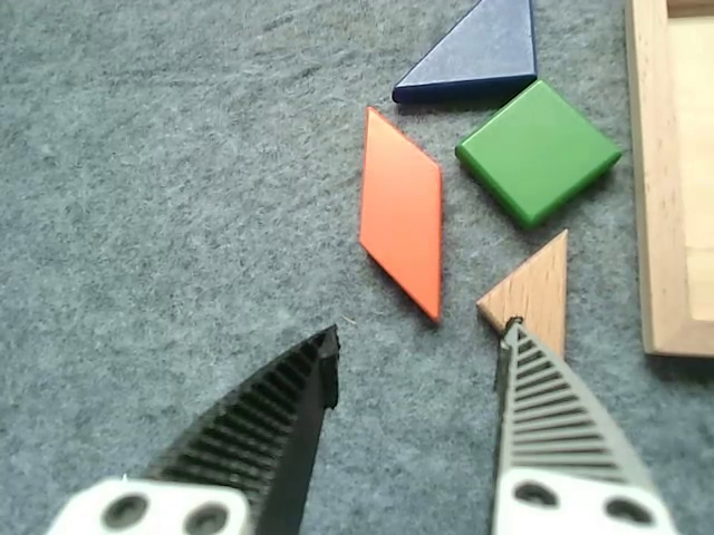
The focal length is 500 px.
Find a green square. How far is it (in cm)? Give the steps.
Position in the image: (538, 151)
Opposite edges: (490, 192), (582, 116)
Size in pixels = √((582 − 490)² + (192 − 116)²) = 119 px
Physical size ≈ 3.6 cm
Depth = focal length × physical size / size in pixels = 500 × 3.6 / 119 = 15.1 cm
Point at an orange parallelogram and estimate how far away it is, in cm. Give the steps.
Position in the image: (402, 205)
Opposite edges: (360, 215), (442, 215)
Size in pixels = 442 − 360 = 82 px
Physical size ≈ 2.6 cm
Depth = focal length × physical size / size in pixels = 500 × 2.6 / 82 = 15.9 cm
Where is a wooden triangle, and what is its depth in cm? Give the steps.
Position in the image: (534, 299)
Opposite edges: (489, 291), (566, 293)
Size in pixels = √((566 − 489)² + (293 − 291)²) = 77 px
Physical size ≈ 2.1 cm
Depth = focal length × physical size / size in pixels = 500 × 2.1 / 77 = 13.6 cm
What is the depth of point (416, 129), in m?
0.175
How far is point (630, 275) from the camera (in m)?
0.150
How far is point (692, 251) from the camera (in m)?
0.146
